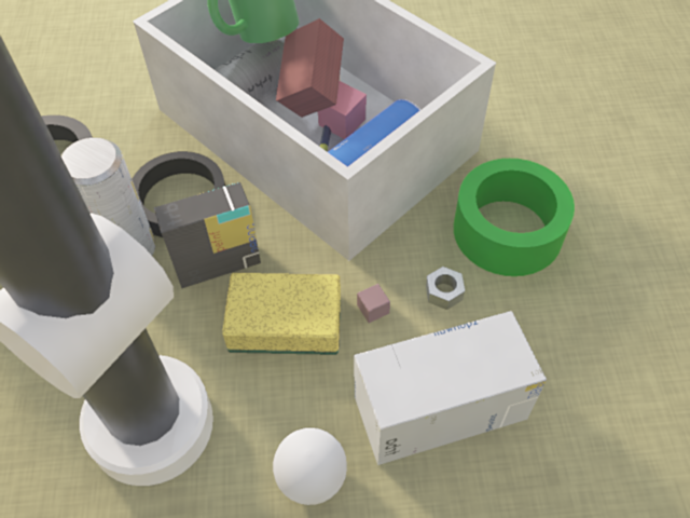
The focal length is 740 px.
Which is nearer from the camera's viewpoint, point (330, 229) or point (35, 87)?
point (330, 229)

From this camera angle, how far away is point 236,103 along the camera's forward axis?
2.222 feet

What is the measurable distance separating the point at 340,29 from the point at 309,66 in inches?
4.66

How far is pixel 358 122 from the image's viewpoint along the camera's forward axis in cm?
78.9

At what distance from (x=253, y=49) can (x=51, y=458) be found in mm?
464

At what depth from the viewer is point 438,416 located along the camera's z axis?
0.55 m

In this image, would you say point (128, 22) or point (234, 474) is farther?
point (128, 22)

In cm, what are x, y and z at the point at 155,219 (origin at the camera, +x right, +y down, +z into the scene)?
(-18.4, -3.8, 71.3)

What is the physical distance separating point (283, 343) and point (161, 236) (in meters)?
0.18

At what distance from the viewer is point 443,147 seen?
2.356 ft

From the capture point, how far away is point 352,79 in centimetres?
85.3

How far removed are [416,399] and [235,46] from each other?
497 mm

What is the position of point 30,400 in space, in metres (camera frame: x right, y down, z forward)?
(-0.271, 0.122, 0.633)

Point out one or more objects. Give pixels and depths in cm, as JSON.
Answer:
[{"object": "block", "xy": [311, 69], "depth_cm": 72.5}, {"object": "can", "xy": [108, 187], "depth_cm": 61.1}, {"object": "ball", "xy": [309, 466], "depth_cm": 54.1}, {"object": "box", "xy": [209, 234], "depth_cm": 64.8}]

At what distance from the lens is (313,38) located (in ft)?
2.43

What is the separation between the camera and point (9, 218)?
0.34 metres

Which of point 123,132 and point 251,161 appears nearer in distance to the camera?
point 251,161

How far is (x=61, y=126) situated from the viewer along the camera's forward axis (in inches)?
31.05
